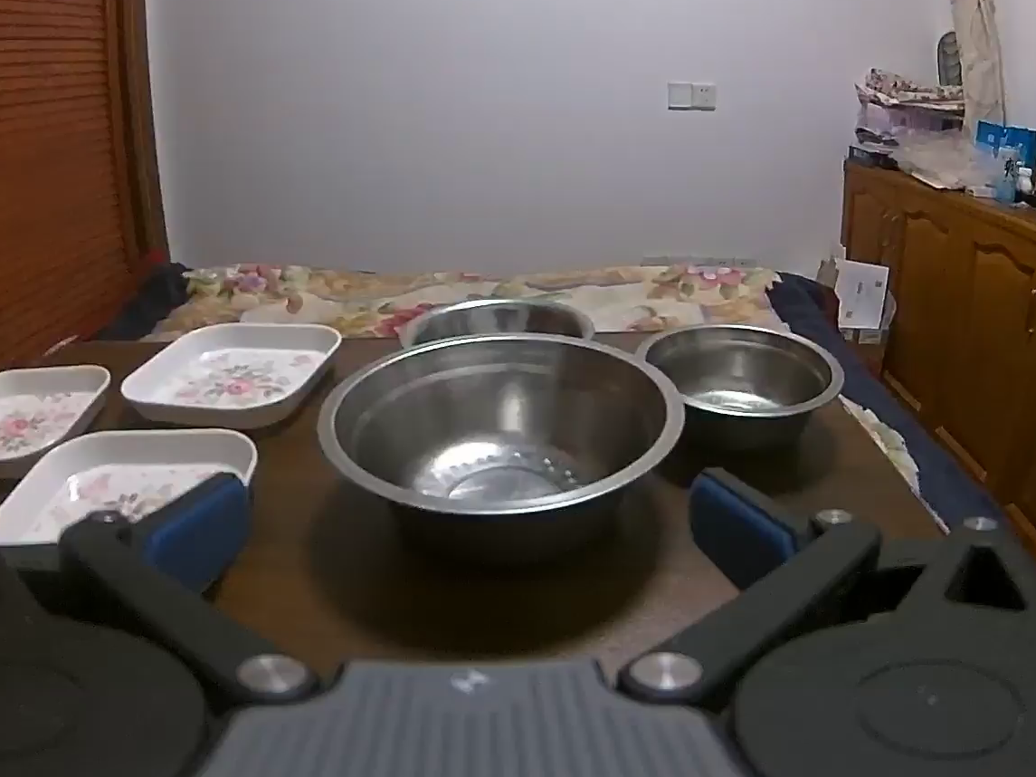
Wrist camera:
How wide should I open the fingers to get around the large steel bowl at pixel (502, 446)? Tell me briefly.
About 14.1 cm across.

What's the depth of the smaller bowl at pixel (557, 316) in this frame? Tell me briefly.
Estimated at 47.0 cm.

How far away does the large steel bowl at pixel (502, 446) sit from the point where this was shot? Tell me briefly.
It's 36.2 cm away.

